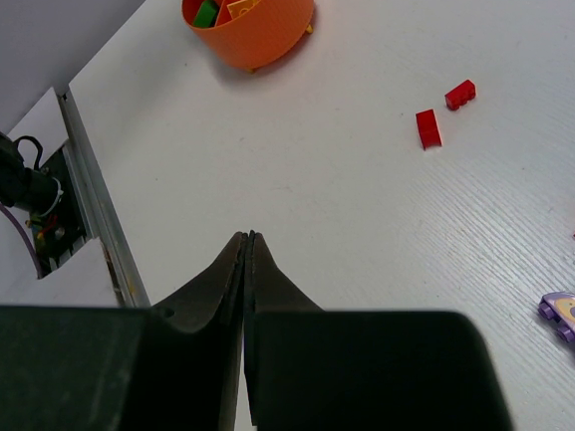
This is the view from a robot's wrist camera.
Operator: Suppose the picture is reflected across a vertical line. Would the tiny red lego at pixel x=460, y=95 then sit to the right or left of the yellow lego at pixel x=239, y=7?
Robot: left
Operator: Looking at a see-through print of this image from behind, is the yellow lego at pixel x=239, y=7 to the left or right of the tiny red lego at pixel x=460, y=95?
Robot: right
